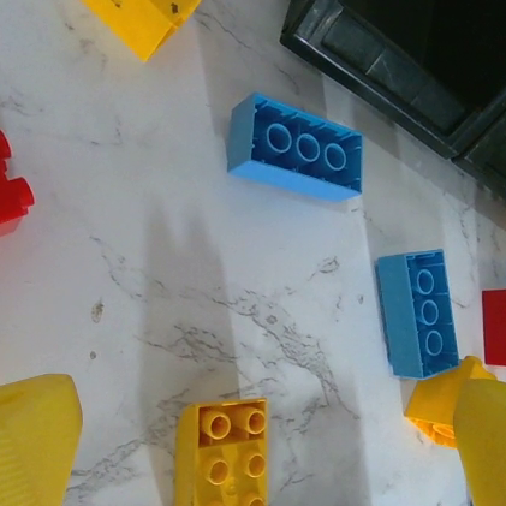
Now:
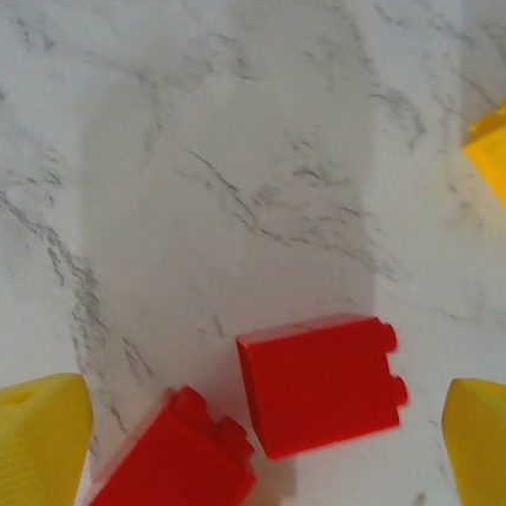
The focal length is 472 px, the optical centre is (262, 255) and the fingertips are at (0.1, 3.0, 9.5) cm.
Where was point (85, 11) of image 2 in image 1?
out of view
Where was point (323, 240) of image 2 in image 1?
out of view
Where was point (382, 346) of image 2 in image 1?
out of view
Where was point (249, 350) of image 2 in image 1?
out of view
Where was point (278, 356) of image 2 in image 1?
out of view
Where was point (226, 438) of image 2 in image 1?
out of view
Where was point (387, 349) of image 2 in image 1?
[2, 154]
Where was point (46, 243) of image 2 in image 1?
out of view
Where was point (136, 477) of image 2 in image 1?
out of view
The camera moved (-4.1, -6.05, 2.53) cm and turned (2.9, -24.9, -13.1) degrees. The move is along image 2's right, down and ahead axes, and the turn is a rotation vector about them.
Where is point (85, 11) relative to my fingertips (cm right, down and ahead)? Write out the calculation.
In image 1: out of view, so can't triangulate
Depth ≈ 15.7 cm
Right of the camera = (x − centre x) × depth / focal length = (85 − 262) × 15.7 / 472 = -5.9 cm
Down from the camera = (y − centre y) × depth / focal length = (11 − 255) × 15.7 / 472 = -8.1 cm
From the fingertips = (right, down, depth) − fingertips = (-5.9, -8.1, 15.7) − (0.1, 3.0, 9.5) = (-6.0, -11.1, 6.2) cm
Between the fingers? no
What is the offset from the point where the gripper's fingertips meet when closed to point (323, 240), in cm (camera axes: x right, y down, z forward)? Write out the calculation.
In image 1: out of view, so can't triangulate
Depth ≈ 16.4 cm
Right of the camera = (x − centre x) × depth / focal length = (323 − 262) × 16.4 / 472 = 2.1 cm
Down from the camera = (y − centre y) × depth / focal length = (240 − 255) × 16.4 / 472 = -0.5 cm
From the fingertips = (right, down, depth) − fingertips = (2.1, -0.5, 16.4) − (0.1, 3.0, 9.5) = (2.0, -3.5, 6.9) cm
Between the fingers? no
